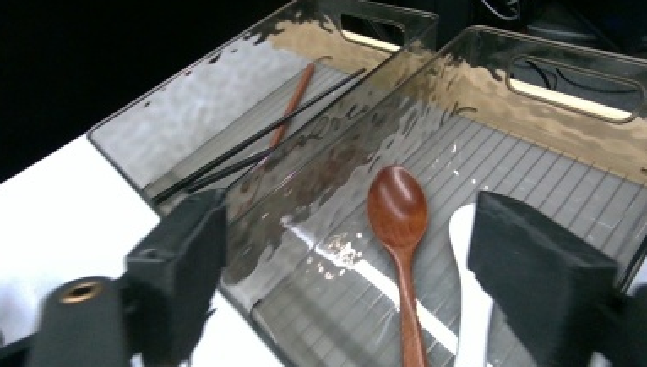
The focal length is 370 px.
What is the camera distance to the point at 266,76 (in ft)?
1.277

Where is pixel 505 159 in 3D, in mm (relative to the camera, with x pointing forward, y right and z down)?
(285, 140, -18)

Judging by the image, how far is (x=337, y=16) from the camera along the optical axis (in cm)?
37.9

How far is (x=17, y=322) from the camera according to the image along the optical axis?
272 millimetres

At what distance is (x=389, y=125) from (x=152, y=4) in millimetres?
563

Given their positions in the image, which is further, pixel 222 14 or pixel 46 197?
pixel 222 14

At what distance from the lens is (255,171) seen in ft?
0.725

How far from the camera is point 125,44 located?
621 millimetres

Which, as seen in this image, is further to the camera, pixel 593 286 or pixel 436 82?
pixel 436 82

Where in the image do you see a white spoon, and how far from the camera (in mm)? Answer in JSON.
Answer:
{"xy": [470, 318], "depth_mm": 210}

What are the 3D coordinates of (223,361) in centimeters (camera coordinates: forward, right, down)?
(22.5, -6.2, 11.0)

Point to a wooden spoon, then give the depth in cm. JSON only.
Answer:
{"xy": [397, 210], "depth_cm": 24.9}

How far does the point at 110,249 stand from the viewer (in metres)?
0.303

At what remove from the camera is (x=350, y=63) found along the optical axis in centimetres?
40.6

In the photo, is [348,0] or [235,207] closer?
[235,207]

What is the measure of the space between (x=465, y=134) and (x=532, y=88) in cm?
5.8

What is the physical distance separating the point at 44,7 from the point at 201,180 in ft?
1.451

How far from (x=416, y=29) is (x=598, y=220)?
0.200 metres

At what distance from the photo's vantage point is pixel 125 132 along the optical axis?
306mm
